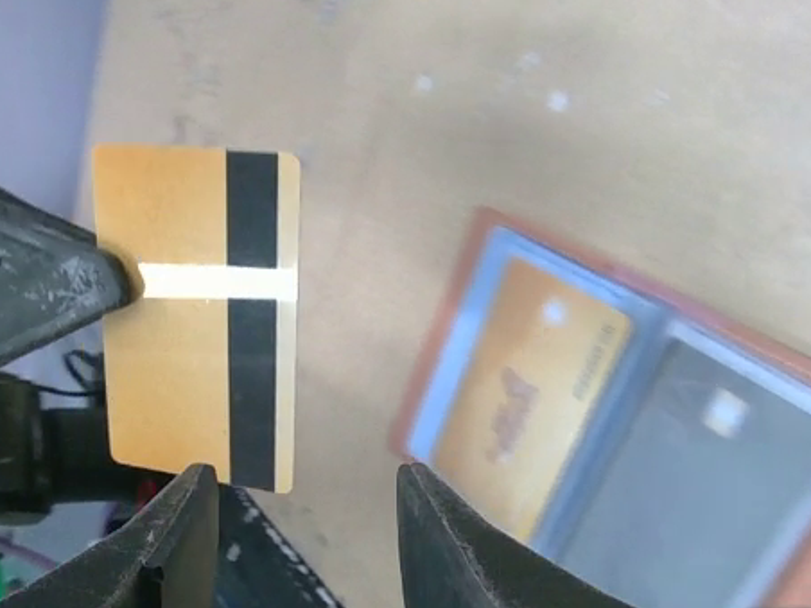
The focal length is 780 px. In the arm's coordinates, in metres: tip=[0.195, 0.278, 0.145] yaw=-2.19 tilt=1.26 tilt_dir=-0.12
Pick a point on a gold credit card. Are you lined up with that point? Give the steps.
Gold credit card: pixel (196, 207)
Spot straight below the gripper: (673, 474)
Offset right in the image ≈ -0.036 m
Offset up in the image ≈ 0.063 m
Image right, in the arm's axes = (cos(yaw), sin(yaw)) = (cos(-2.19), sin(-2.19)) = (-0.580, -0.814)
Image up, in the arm's axes = (-sin(yaw), cos(yaw)) = (0.814, -0.580)
Move = offset right × image right + offset up × image up = -0.036 × (-0.580, -0.814) + 0.063 × (0.814, -0.580) = (0.072, -0.007) m
New position = tip + move = (0.195, 0.278) + (0.072, -0.007) = (0.267, 0.271) m
Length of the move = √(0.072² + (-0.007)²) = 0.072 m
Lined up (within 0.02 m)? 0.072 ≥ 0.02, so no
